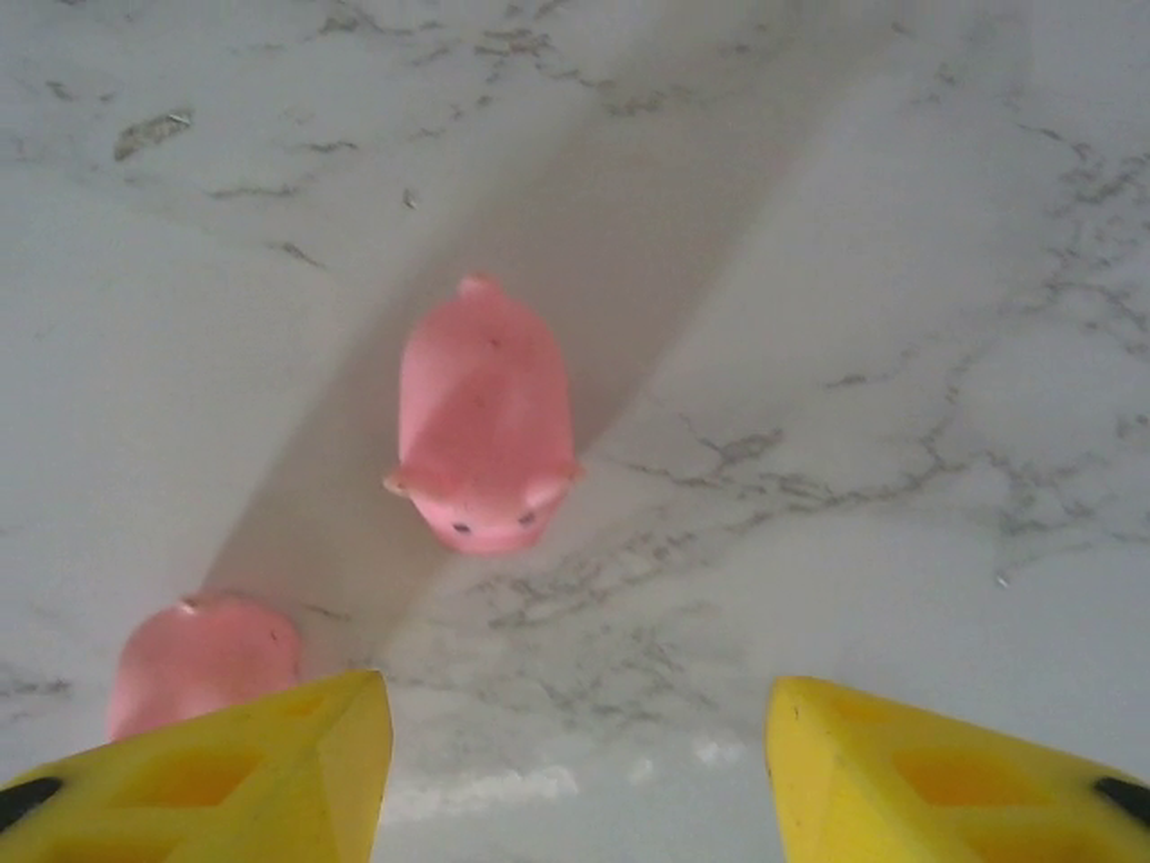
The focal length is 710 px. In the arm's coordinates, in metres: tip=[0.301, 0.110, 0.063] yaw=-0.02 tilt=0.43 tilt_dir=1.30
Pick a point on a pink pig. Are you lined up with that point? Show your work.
Pink pig: pixel (482, 423)
Spot straight below the gripper: (551, 610)
Gap right in the picture ≈ -0.014 m
Gap up in the picture ≈ 0.039 m
Picture right, in the arm's axes = (cos(yaw), sin(yaw)) = (cos(-0.02), sin(-0.02)) = (1.000, -0.020)
Picture up, in the arm's axes = (-sin(yaw), cos(yaw)) = (0.020, 1.000)
Move = gap right · picture right + gap up · picture up = -0.014 · (1.000, -0.020) + 0.039 · (0.020, 1.000) = (-0.013, 0.039) m
New position = tip + move = (0.301, 0.110) + (-0.013, 0.039) = (0.288, 0.149) m
Length of the move = √((-0.013)² + 0.039²) = 0.041 m
Lined up (within 0.02 m)? 0.041 ≥ 0.02, so no
